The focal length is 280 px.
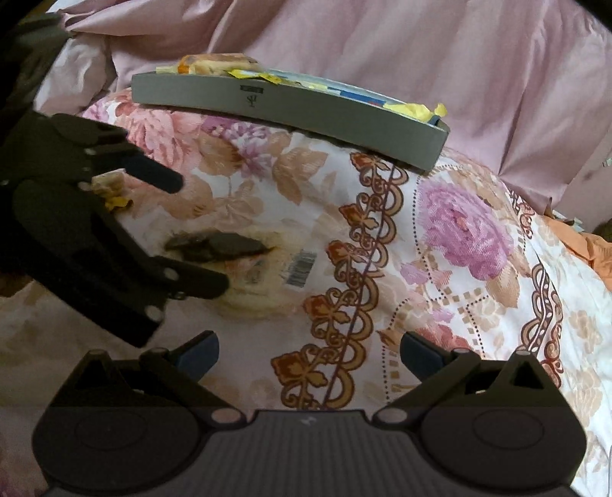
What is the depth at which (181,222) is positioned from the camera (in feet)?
0.735

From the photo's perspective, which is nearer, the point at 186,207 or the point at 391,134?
the point at 391,134

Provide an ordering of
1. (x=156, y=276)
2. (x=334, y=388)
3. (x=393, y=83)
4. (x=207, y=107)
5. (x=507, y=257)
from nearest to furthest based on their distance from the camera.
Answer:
(x=156, y=276)
(x=334, y=388)
(x=507, y=257)
(x=207, y=107)
(x=393, y=83)

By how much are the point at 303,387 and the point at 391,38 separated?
0.521m

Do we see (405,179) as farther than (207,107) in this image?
No

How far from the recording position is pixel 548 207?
0.341m

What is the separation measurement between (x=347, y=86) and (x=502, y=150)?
1.089 ft

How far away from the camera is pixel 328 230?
231mm

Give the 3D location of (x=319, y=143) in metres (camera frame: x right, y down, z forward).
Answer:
(0.008, -0.101, 0.221)

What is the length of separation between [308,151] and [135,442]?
0.224 meters

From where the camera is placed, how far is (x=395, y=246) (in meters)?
0.218

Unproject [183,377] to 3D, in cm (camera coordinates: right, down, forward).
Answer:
(-3.6, 3.2, 7.0)

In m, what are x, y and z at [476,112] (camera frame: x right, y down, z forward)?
(0.319, -0.293, 0.416)

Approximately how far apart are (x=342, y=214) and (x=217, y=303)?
0.122 m

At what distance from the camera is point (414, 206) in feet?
0.661

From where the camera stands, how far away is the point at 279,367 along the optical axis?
0.517 feet

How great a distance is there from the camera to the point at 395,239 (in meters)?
0.216

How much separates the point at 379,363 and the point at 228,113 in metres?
0.254

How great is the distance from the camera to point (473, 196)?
21.1 cm

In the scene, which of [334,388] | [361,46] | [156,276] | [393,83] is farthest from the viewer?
[393,83]

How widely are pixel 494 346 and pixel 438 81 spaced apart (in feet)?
1.511

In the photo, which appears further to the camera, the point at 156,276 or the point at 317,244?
the point at 317,244

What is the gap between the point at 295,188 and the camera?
0.235 m
